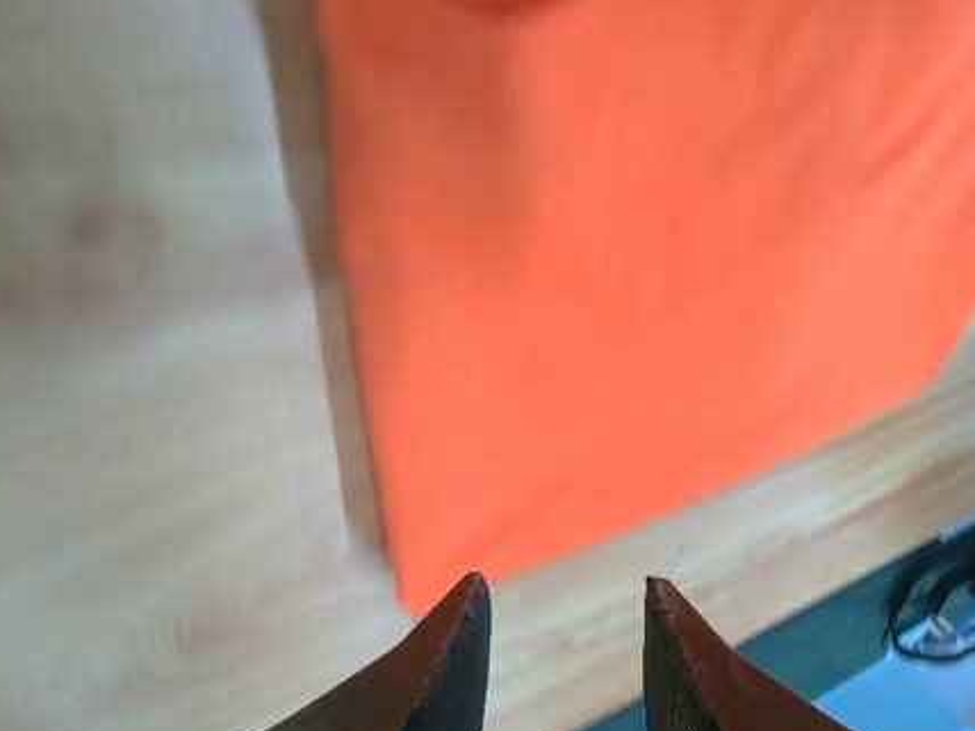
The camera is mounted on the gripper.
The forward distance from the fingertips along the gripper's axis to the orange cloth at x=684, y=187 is 3.8 inches.
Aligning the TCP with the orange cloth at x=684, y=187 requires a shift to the right.
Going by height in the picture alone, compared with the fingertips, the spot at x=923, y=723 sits lower.
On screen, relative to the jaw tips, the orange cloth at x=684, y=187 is higher.
